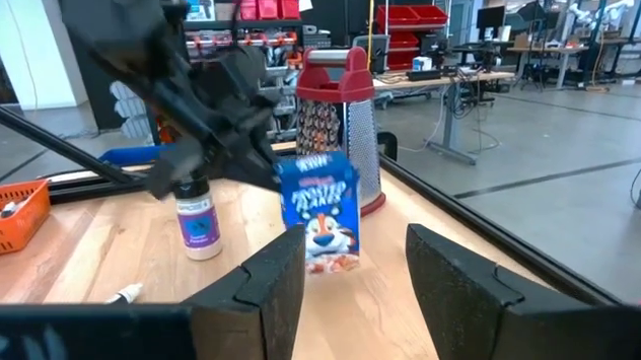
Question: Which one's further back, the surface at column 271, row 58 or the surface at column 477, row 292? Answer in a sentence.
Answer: Of the surface at column 271, row 58 and the surface at column 477, row 292, the one farther from the camera is the surface at column 271, row 58.

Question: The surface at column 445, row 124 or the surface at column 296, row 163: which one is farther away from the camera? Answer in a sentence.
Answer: Checking the surface at column 445, row 124 against the surface at column 296, row 163, the farther from the camera turns out to be the surface at column 445, row 124.

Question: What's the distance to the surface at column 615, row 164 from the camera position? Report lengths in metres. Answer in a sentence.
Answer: The distance between the camera and the surface at column 615, row 164 comes out to 2.80 m.

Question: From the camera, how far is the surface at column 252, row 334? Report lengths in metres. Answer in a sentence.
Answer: The surface at column 252, row 334 has a depth from the camera of 0.05 m.

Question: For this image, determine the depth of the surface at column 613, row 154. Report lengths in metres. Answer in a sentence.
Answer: The camera depth at the surface at column 613, row 154 is 2.99 m.

